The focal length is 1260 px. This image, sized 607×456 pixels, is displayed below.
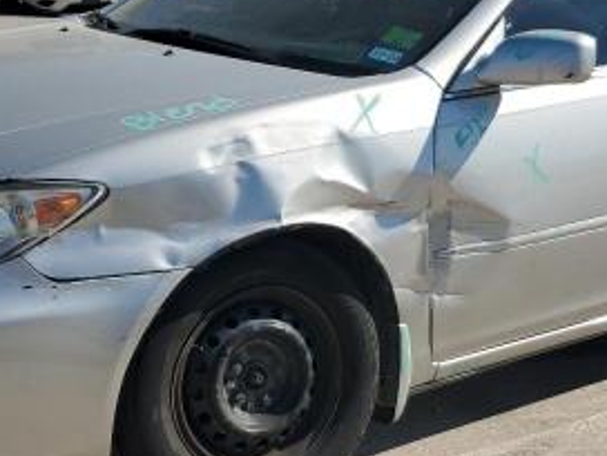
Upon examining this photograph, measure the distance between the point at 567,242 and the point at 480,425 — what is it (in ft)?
2.31

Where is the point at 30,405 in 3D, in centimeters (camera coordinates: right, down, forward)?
(-62, 40, 288)

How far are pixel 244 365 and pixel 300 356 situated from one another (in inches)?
6.6

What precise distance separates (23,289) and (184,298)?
404 mm

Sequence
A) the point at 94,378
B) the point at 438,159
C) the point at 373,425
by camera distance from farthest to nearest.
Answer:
the point at 373,425, the point at 438,159, the point at 94,378

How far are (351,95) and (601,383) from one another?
70.9 inches

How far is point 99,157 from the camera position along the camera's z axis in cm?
293

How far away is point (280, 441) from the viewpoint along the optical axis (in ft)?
11.0

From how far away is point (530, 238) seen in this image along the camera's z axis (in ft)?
12.1

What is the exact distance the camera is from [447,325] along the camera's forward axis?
3.59 m

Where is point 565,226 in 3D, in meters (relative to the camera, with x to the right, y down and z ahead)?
(0.79, 0.00, 3.79)

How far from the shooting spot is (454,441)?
3.97 metres

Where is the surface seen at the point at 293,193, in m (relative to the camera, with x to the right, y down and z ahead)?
(-0.02, -0.09, 3.15)

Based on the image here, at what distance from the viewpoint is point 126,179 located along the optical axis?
294 cm

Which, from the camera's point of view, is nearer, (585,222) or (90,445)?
(90,445)

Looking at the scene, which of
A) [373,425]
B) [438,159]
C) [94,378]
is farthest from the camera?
[373,425]

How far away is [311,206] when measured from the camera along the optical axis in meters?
3.19

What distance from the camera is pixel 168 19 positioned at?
4.20 meters

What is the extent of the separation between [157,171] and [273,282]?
0.45 meters

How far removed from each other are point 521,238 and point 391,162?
0.56 m

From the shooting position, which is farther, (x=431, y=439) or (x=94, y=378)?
(x=431, y=439)

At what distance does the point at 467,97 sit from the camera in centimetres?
353
